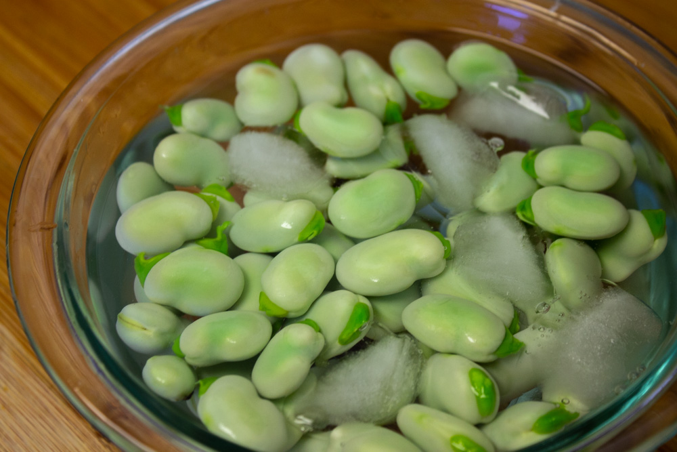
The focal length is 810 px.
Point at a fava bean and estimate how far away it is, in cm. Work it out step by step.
Location: (392, 261)
Edges: (336, 276), (447, 247)
Span in the image = √((447 − 336)² + (276 − 247)²) = 115 px
True span ≈ 2.4 cm
Distance from the camera = focal length × true span ÷ span in the image = 810 × 2.4 ÷ 115 = 16.9 cm
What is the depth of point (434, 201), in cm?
19.6
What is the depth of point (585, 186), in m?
0.187
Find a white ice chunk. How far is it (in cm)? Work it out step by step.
Location: (452, 159)
Edges: (423, 114), (476, 195)
Span in the image = √((476 − 423)² + (195 − 114)²) = 97 px
True span ≈ 2.4 cm
Distance from the camera = focal length × true span ÷ span in the image = 810 × 2.4 ÷ 97 = 20.0 cm
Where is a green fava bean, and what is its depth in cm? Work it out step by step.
Location: (459, 327)
Edges: (403, 311), (518, 347)
Span in the image = √((518 − 403)² + (347 − 311)²) = 121 px
True span ≈ 2.4 cm
Distance from the camera = focal length × true span ÷ span in the image = 810 × 2.4 ÷ 121 = 16.1 cm
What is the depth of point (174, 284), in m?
0.167
